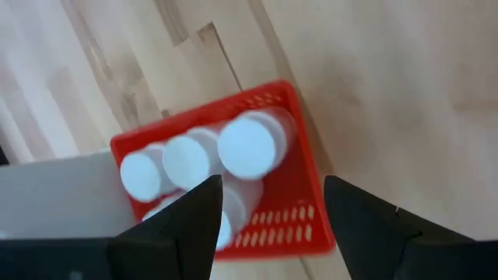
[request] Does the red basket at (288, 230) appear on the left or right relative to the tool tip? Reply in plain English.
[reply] Measured against the claw, the red basket at (288, 230) lies right.
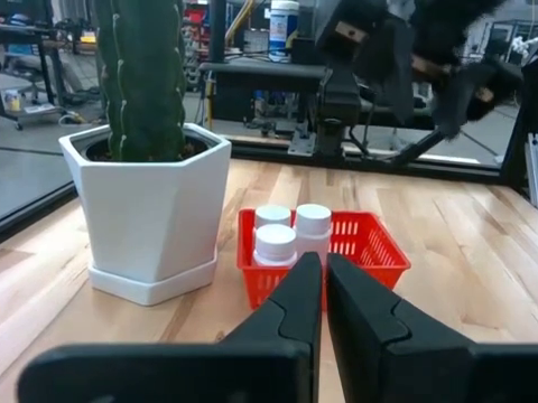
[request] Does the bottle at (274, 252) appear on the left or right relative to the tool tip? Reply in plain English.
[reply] Measured against the claw, the bottle at (274, 252) lies left.
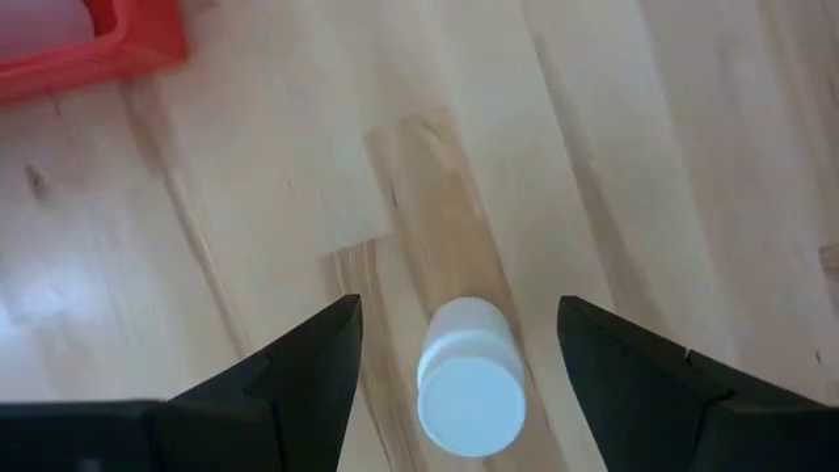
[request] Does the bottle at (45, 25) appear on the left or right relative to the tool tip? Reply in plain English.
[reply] Measured against the claw, the bottle at (45, 25) lies left.
